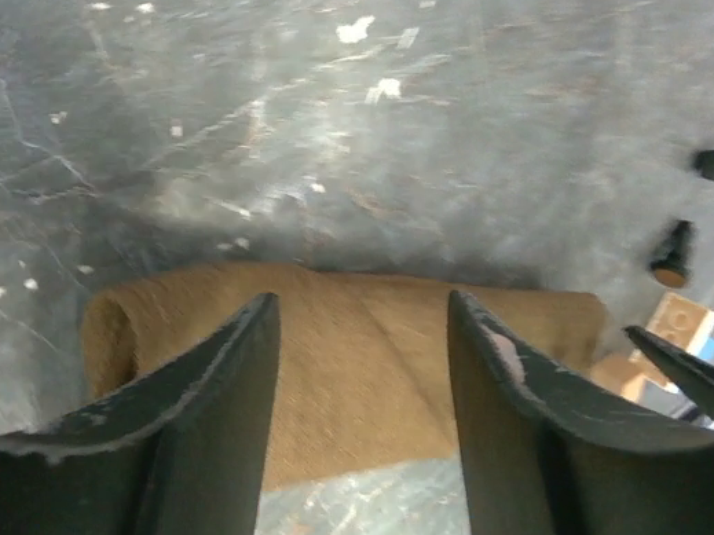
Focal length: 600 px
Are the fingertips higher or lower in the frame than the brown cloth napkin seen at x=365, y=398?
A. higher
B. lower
A. higher
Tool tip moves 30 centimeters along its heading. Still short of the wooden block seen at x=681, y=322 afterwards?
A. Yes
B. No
B. No
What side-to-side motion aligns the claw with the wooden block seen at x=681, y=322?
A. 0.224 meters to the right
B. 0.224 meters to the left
A. 0.224 meters to the right
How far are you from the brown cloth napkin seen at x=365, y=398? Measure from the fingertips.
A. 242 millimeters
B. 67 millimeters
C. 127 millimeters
B. 67 millimeters
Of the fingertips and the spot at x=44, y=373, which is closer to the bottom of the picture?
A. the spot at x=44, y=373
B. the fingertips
A. the spot at x=44, y=373
